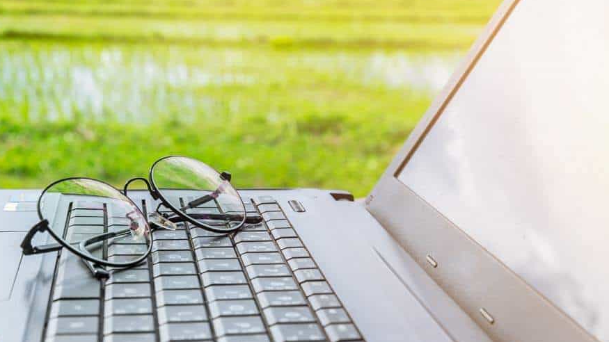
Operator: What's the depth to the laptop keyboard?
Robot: Its depth is about 0.391 m.
